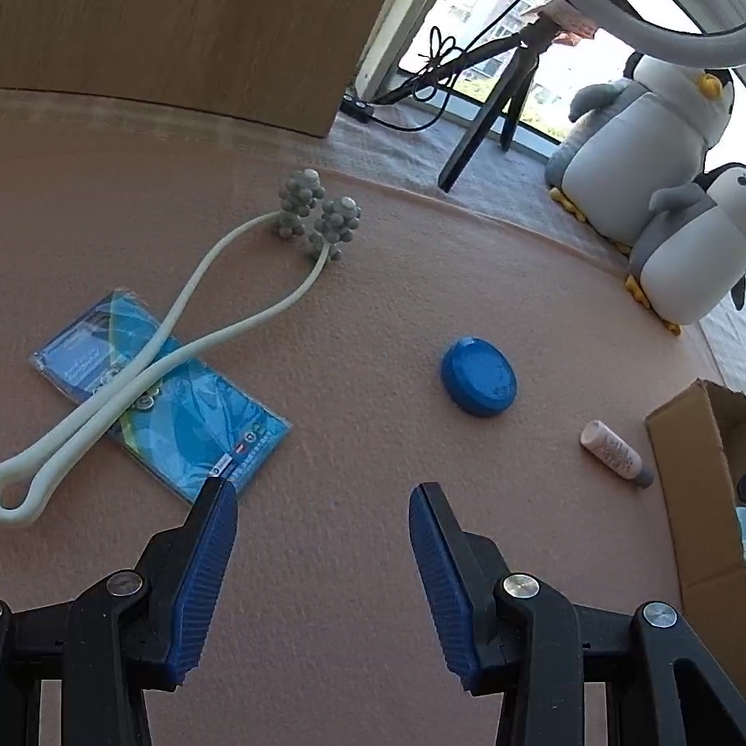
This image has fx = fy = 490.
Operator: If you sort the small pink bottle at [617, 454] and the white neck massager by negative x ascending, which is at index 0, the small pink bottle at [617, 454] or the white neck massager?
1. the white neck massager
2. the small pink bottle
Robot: 2
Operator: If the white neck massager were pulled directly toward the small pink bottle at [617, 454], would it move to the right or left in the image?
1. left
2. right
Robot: 2
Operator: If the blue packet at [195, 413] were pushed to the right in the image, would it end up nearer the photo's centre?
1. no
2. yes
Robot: 2
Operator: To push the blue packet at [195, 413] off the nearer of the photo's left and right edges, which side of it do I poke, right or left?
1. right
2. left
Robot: 1
